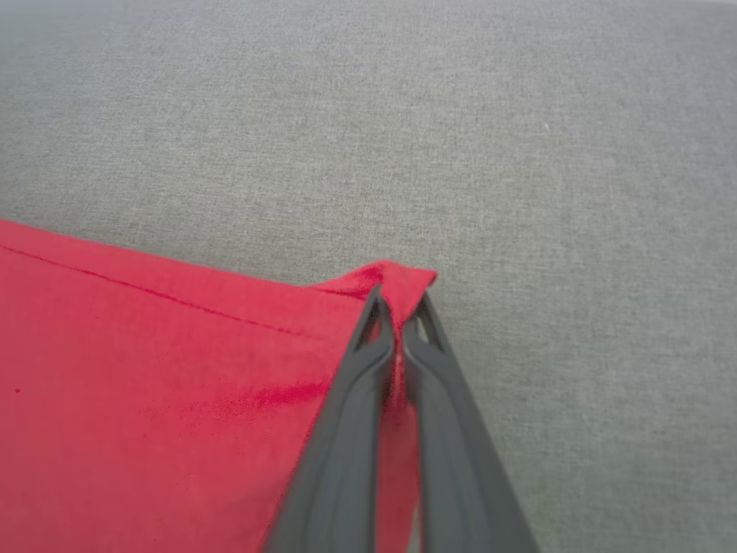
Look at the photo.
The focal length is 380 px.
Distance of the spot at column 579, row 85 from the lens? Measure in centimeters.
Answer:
20.5 centimeters
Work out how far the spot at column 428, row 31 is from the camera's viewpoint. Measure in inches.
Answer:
9.4 inches
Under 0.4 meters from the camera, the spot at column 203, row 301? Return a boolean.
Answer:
true
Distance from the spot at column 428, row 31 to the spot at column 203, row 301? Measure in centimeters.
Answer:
21.7 centimeters
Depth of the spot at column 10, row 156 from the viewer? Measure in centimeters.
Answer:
24.2 centimeters
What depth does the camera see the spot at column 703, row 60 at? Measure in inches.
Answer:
8.1 inches
